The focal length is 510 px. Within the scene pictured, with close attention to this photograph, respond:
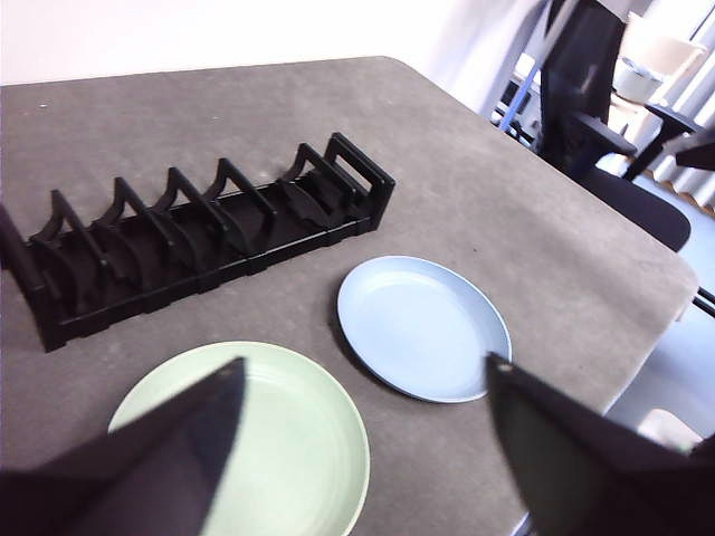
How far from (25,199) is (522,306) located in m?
0.583

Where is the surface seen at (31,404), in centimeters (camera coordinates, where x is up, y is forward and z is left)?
(-10.4, 39.1, 25.7)

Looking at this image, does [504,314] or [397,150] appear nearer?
[504,314]

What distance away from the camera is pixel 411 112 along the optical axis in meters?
0.966

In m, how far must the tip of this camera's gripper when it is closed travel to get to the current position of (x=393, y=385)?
0.367

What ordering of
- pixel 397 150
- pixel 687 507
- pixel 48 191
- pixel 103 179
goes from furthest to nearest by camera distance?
pixel 397 150, pixel 103 179, pixel 48 191, pixel 687 507

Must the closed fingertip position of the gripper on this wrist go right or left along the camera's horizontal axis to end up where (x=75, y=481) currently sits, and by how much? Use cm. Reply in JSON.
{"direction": "left", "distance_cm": 3.9}

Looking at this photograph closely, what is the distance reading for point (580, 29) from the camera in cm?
156.5

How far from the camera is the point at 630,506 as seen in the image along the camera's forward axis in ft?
0.243

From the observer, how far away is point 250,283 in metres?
0.545

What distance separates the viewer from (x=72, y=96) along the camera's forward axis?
681 millimetres

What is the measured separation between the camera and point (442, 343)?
1.847 feet

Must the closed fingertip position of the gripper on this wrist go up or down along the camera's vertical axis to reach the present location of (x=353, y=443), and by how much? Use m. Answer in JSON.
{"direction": "down", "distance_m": 0.120}

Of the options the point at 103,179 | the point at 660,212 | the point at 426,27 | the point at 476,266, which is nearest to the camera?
the point at 103,179

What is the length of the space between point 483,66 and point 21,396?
1411mm

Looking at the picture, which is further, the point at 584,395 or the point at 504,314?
the point at 504,314

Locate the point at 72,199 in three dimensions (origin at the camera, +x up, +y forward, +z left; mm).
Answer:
(75, 550, 317)

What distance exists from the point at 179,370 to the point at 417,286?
11.71 inches

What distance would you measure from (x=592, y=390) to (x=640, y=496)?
0.568 meters

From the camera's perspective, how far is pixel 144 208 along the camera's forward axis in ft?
1.523

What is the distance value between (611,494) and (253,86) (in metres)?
0.876

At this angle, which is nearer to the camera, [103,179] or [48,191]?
[48,191]

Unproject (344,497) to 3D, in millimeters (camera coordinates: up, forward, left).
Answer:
(-179, 398, 17)

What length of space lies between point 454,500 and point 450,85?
1.226 metres

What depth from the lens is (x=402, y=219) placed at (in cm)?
71.3

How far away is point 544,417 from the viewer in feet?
0.321

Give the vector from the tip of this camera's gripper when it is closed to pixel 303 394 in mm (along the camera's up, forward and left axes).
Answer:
(-86, 323, 56)
